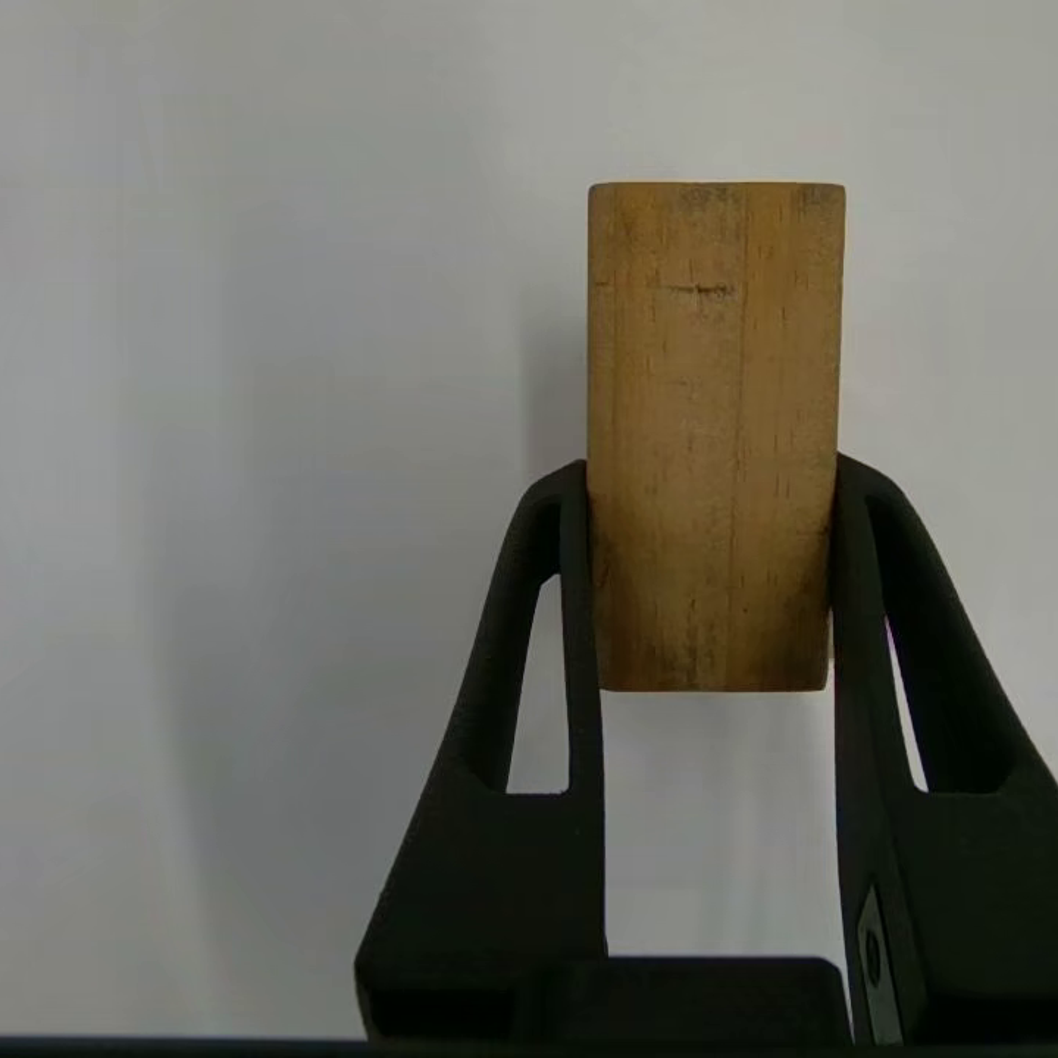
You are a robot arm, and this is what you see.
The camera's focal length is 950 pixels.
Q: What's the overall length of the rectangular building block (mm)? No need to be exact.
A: 66
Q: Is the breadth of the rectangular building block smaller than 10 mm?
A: Nope.
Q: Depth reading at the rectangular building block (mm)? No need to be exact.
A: 122
